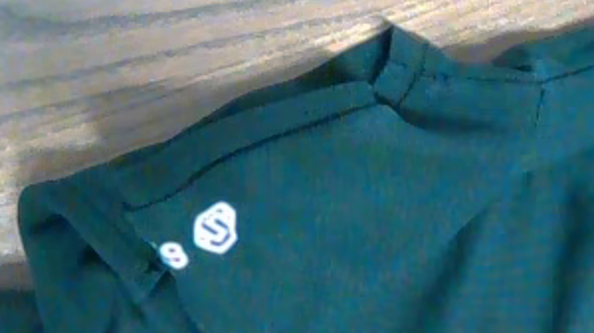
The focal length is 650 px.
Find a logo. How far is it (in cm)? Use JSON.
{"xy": [216, 219], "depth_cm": 22.5}
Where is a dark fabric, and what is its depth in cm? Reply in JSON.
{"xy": [579, 258], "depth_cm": 27.3}
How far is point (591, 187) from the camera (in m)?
0.28
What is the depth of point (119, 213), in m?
0.22
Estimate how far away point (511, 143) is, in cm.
25.4
